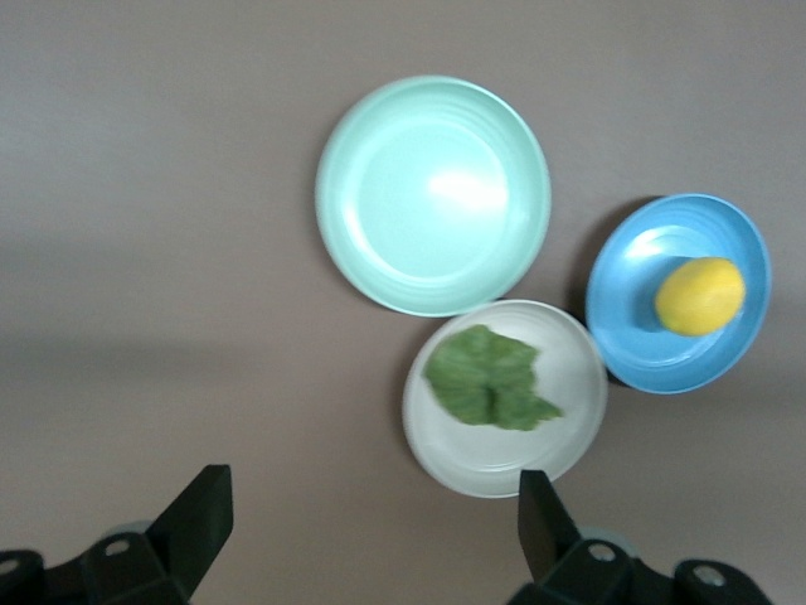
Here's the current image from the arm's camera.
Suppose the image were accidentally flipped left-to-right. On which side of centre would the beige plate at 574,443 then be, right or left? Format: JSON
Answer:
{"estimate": "left"}
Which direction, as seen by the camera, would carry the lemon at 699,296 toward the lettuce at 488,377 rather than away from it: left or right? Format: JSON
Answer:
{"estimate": "left"}
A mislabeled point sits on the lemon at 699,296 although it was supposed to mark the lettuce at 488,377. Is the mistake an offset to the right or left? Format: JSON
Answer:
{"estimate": "right"}
